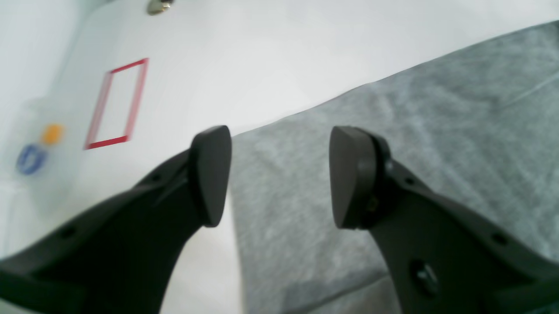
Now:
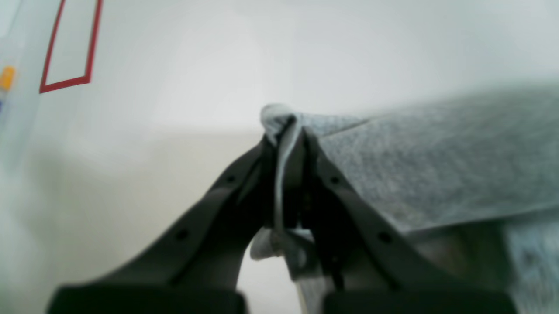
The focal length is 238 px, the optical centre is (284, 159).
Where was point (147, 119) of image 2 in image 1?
hidden
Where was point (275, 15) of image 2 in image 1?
[276, 96]
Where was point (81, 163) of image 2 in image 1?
hidden
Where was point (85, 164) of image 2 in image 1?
hidden
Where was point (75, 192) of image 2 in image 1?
hidden
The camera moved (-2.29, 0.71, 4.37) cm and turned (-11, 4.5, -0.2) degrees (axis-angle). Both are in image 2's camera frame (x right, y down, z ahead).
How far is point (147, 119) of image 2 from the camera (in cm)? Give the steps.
Same point in image 1: hidden, so can't triangulate
Depth by eye ≈ 25.1 cm
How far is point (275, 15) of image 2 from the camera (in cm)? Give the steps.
Same point in image 1: (276, 96)
Lens distortion: small
Corrected for the turn = (276, 96) rotated by (11, -4.5, 0.2) degrees = (256, 43)
Disparity in y = 43 - 15 = 28 px
Pixels from centre = 43 - 159 = -116 px
Depth = (focal length × move down - pixels from centre × move ahead) / disparity = (238 × 0.71 - (-116) × 4.37) / 28 = (168.98 - (-506.92)) / 28 = 675.9 / 28 = 24.1 cm
